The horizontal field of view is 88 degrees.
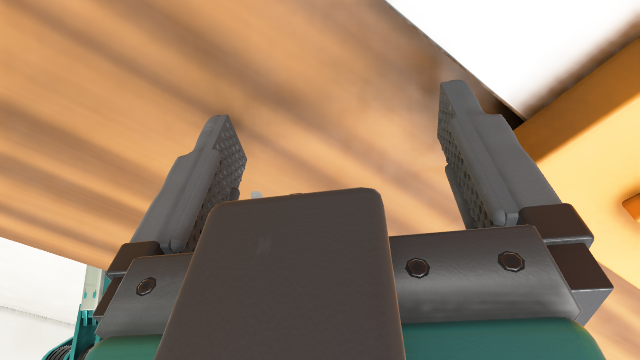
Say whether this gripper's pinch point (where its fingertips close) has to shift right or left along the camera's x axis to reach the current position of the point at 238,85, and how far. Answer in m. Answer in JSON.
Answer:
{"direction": "left", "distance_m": 0.047}

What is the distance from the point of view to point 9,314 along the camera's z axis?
210.8 cm

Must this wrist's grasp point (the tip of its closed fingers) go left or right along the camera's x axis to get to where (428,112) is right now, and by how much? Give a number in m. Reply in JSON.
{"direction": "right", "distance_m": 0.049}

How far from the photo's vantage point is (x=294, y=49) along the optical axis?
15.0 centimetres

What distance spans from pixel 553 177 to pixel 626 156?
0.03m

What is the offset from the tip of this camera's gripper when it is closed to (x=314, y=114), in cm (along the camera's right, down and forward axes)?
(-0.9, -0.8, 1.6)

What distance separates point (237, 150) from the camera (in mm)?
160

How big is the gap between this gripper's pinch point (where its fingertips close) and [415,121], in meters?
0.05

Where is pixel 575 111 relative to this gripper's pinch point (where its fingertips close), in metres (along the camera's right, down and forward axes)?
(0.098, -0.002, -0.021)

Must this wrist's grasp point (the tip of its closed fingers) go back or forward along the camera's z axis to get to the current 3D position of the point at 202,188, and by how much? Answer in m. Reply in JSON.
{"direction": "back", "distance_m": 0.038}

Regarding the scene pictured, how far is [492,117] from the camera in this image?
0.11 metres

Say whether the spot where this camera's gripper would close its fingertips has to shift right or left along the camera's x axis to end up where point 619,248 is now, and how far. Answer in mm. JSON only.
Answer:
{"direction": "right", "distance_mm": 152}

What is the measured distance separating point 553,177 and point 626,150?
0.087ft

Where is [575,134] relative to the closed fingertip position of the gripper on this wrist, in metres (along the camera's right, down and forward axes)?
(0.094, 0.008, -0.025)

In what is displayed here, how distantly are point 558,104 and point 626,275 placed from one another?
126 millimetres

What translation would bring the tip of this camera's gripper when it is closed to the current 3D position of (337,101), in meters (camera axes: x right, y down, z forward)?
(0.002, -0.013, 0.011)

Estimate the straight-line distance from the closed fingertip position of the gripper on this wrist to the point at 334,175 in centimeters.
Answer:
5.0

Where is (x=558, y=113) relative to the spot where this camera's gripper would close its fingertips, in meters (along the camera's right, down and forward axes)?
(0.095, -0.002, -0.015)

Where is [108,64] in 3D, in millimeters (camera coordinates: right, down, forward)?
(-101, -55, 158)

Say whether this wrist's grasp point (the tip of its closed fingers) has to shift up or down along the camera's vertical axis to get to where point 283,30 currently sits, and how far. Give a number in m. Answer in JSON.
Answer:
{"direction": "up", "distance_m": 0.039}
